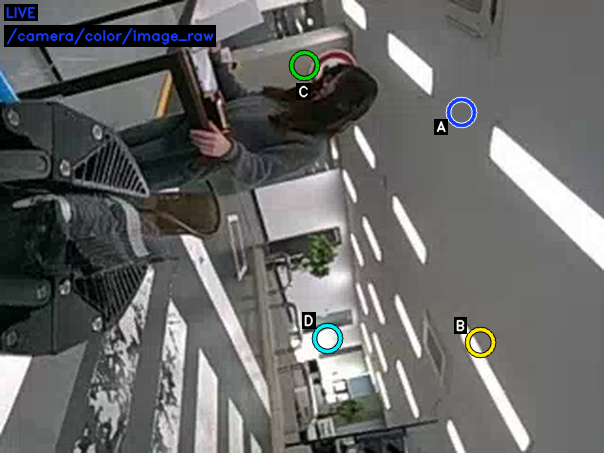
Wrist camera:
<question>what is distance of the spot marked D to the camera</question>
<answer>9.56 m</answer>
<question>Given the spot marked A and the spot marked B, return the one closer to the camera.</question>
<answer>The spot marked A</answer>
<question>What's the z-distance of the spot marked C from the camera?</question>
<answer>5.75 m</answer>
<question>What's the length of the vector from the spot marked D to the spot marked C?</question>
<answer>6.21 m</answer>
